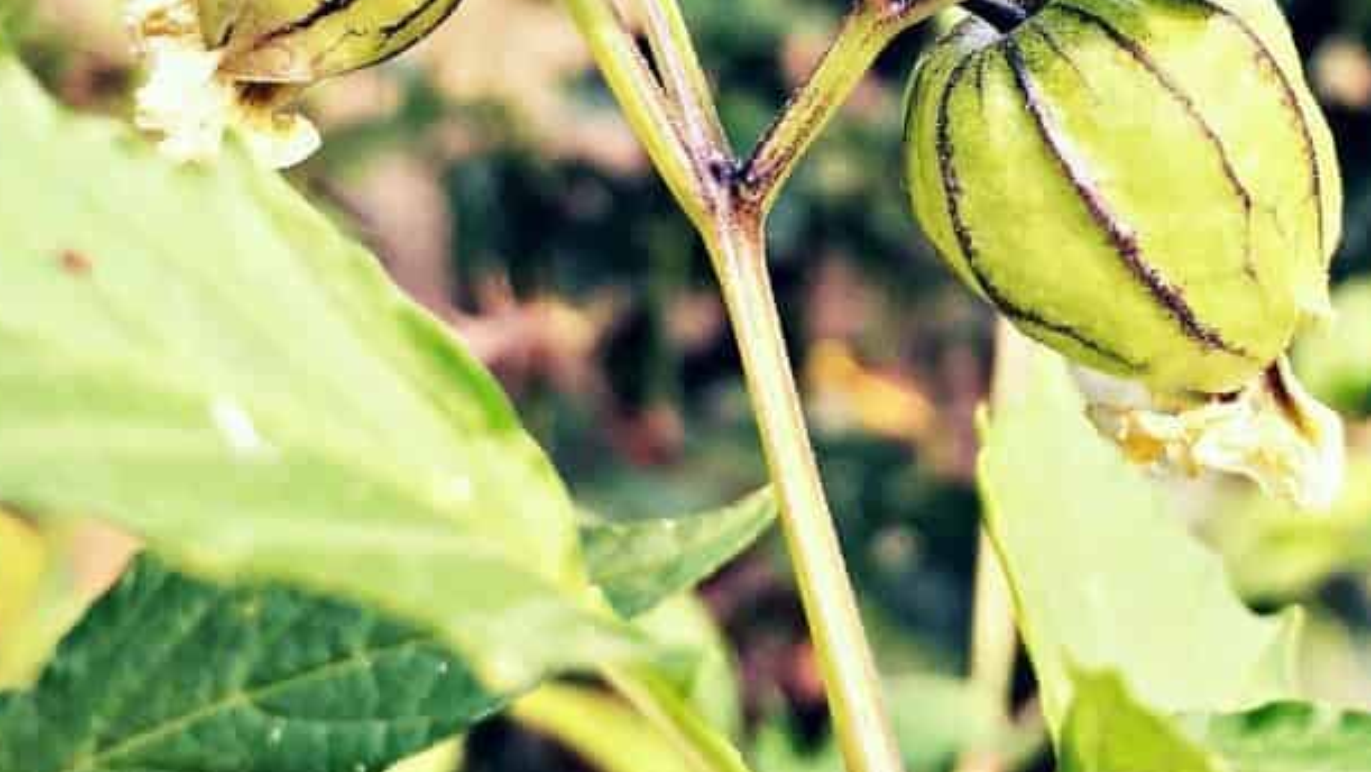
Q1. Range to the dried white flower petal @ (1228,434) in centimeters?
A1. 17 cm

